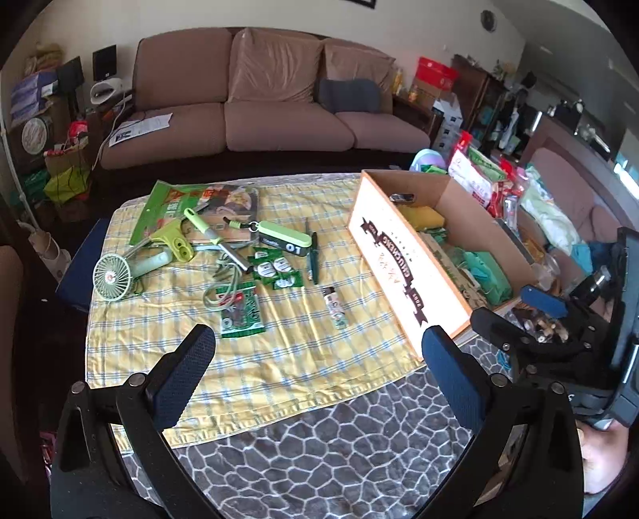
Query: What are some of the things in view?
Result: There is a brown sofa, a checked cloth, a small green fan, green packets, green-handled tools and a cardboard box full of items.
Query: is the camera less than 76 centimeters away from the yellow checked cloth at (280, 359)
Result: Yes
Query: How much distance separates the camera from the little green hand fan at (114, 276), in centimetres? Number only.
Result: 31.4
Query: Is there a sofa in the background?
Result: Yes, there is a brown sofa in the background.
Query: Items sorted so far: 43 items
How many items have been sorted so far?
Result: 43 items
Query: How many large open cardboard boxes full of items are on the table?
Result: One
